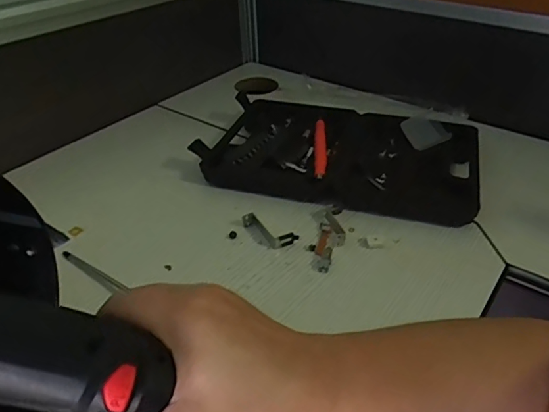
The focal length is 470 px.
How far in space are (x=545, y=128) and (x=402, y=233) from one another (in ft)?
1.449

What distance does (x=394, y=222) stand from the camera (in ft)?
1.736

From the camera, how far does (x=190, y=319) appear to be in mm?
208

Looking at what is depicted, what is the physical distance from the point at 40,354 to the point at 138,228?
361 millimetres

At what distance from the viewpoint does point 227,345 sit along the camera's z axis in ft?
0.679

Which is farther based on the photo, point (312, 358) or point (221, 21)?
point (221, 21)

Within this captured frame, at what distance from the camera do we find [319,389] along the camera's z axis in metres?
0.217

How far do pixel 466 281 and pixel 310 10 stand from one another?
0.557 meters

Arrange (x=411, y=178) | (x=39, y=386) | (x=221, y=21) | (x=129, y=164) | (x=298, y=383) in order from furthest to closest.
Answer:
(x=221, y=21) > (x=129, y=164) > (x=411, y=178) > (x=298, y=383) > (x=39, y=386)

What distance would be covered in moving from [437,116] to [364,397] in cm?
57.0

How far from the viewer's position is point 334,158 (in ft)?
2.030

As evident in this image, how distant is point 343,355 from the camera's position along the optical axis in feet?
0.801

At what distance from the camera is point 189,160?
25.55 inches

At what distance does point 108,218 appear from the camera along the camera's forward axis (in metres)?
0.563

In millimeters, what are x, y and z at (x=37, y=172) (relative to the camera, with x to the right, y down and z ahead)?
(-299, -43, 607)

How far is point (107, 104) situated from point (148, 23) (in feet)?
0.578

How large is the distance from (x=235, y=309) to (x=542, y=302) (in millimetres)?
382

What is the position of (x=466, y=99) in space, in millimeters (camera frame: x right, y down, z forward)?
(350, -194, 838)

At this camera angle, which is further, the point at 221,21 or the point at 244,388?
the point at 221,21

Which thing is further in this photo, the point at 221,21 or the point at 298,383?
the point at 221,21

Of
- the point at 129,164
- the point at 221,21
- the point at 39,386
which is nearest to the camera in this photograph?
the point at 39,386

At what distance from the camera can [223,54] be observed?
0.930 metres

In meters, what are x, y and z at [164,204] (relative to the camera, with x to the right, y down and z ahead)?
(-0.133, -0.002, 0.576)
